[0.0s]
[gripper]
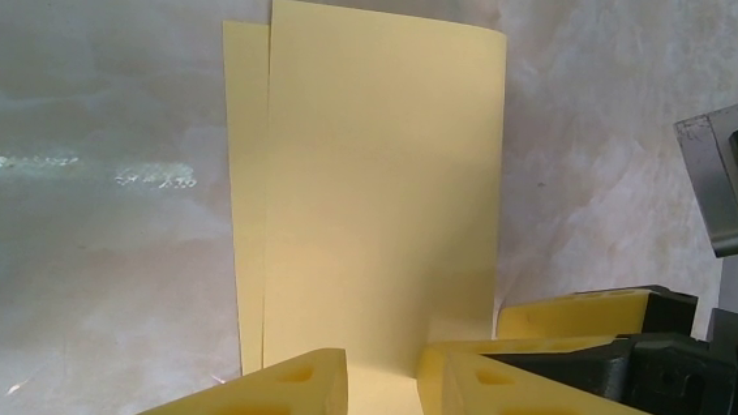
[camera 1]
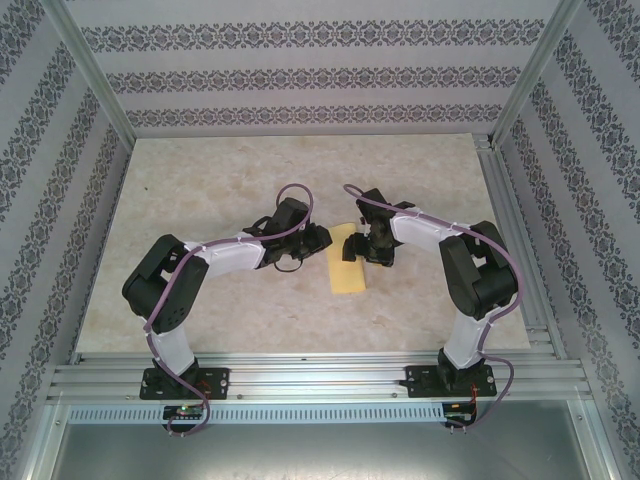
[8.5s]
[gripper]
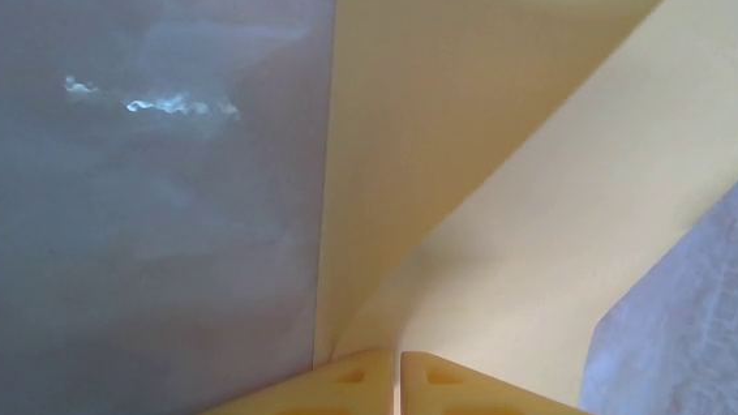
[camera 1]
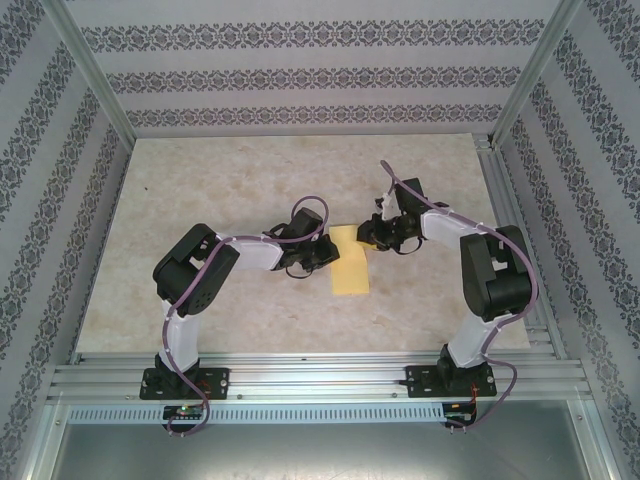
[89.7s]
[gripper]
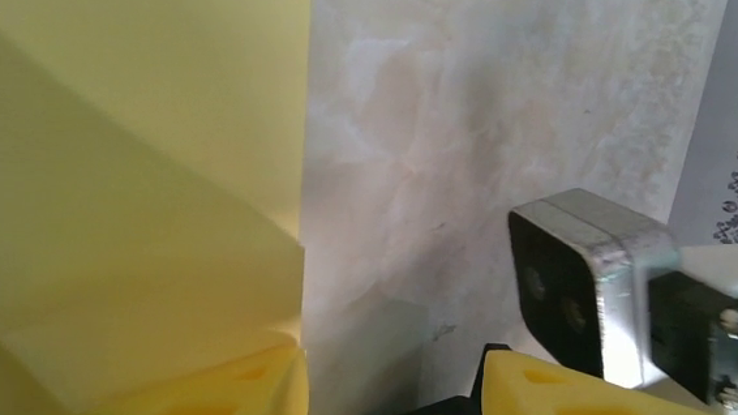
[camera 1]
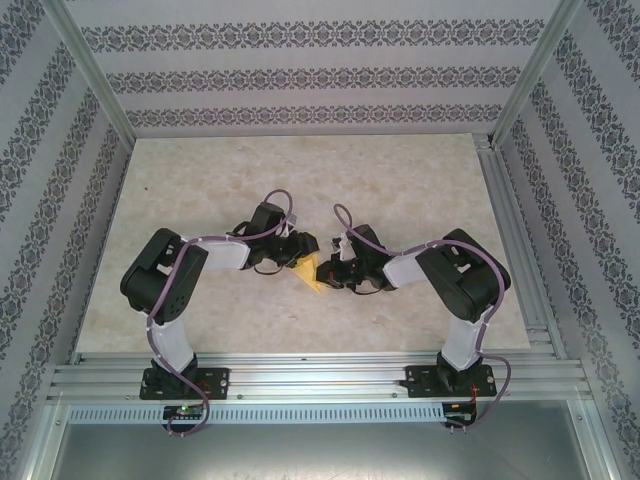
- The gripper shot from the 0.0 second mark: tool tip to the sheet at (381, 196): 6.9 centimetres.
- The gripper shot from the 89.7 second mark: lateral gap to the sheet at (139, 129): Left 4.0 centimetres.
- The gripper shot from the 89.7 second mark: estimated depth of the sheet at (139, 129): 8.0 centimetres.
